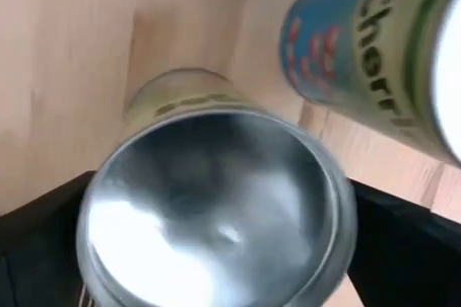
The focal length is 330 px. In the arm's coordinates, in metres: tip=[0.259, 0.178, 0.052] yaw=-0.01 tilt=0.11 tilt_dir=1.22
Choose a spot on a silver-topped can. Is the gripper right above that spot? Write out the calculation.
Silver-topped can: at (214, 211)
Going straight down, the gripper lands at: (214, 183)
Error right in the image ~ -0.002 m
Error up in the image ~ 0.002 m
Image right, in the arm's axes = (cos(yaw), sin(yaw)) = (cos(-0.01), sin(-0.01)) = (1.000, -0.010)
Image up, in the arm's axes = (-sin(yaw), cos(yaw)) = (0.010, 1.000)
Move = error right * image right + error up * image up = -0.002 * (1.000, -0.010) + 0.002 * (0.010, 1.000) = (-0.002, 0.002) m
New position = tip + move = (0.259, 0.178) + (-0.002, 0.002) = (0.257, 0.180) m
Length of the move = sqrt((-0.002)**2 + 0.002**2) = 0.003 m
Lined up (within 0.02 m)? 0.003 < 0.02, so yes
